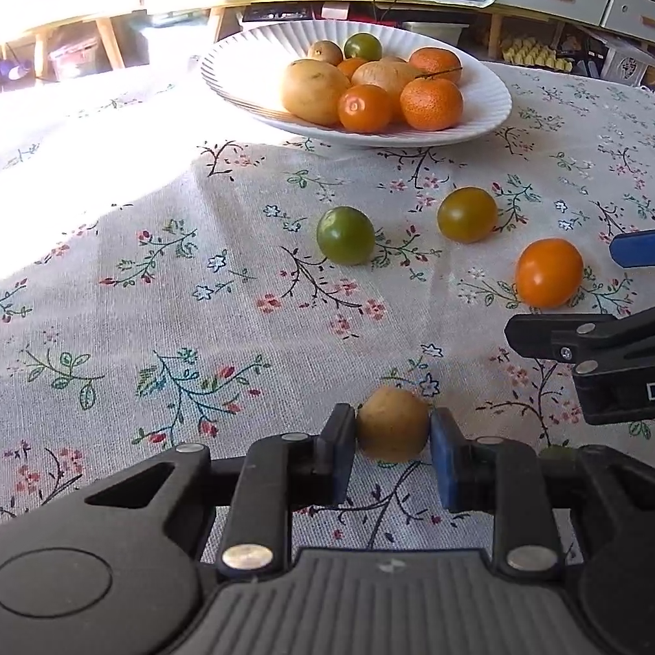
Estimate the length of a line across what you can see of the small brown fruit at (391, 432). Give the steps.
Physical size ≈ 2.5 cm
Edge pixels: (389, 463), (396, 386)
Size in pixels = √((396 - 389)² + (463 - 386)²) = 77 px
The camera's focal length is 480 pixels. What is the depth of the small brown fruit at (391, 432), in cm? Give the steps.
Distance = focal length · physical size / size in pixels = 480 · 2.5 / 77 = 15.6 cm
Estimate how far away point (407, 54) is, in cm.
35.0
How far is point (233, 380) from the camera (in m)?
0.167
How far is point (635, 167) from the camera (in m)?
0.352
